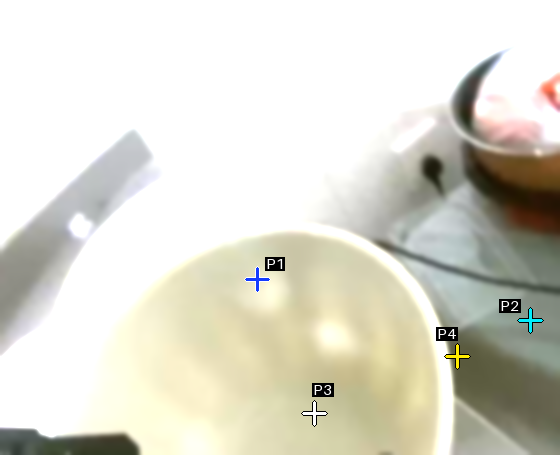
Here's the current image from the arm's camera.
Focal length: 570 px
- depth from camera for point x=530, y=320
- 54.5 centimetres
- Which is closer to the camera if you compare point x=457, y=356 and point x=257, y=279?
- point x=257, y=279
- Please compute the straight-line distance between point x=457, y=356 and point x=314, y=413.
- 42.5 centimetres
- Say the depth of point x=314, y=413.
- 20.2 centimetres
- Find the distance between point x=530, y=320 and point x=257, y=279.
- 43.7 centimetres
